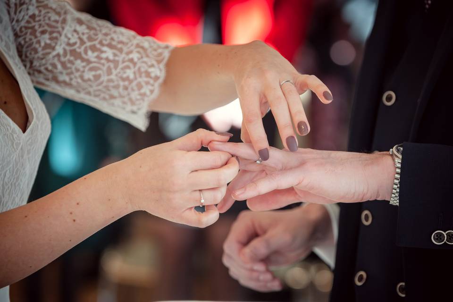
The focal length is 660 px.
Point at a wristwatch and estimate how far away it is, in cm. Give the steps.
Pixel: (396, 181)
Edge pixels: (395, 205), (398, 144)
Span in pixels = sqrt((398 - 395)^2 + (205 - 144)^2) = 61 px
Actual span: about 6.3 cm
Distance = focal length * actual span / span in pixels = 660 * 6.3 / 61 = 68.2 cm
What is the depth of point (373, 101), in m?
0.794
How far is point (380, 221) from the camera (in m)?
0.753
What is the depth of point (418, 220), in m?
0.666
